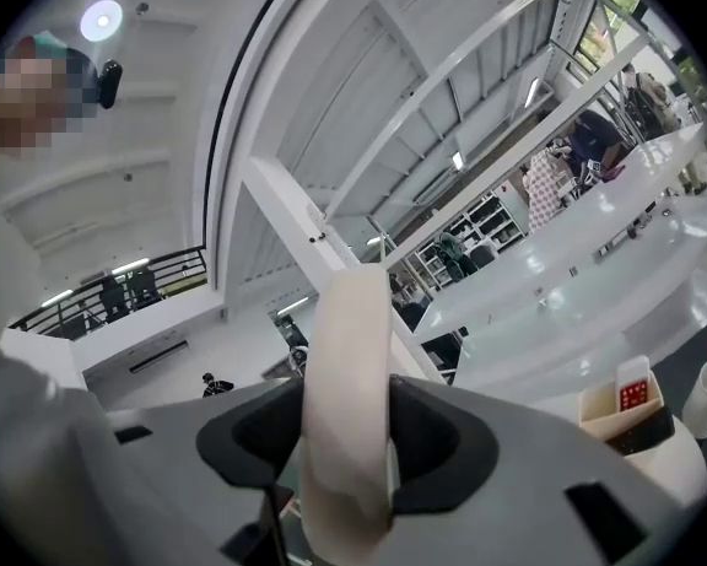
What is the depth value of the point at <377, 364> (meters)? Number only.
0.09
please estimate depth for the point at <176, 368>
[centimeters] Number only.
263
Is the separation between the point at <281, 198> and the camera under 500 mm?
no
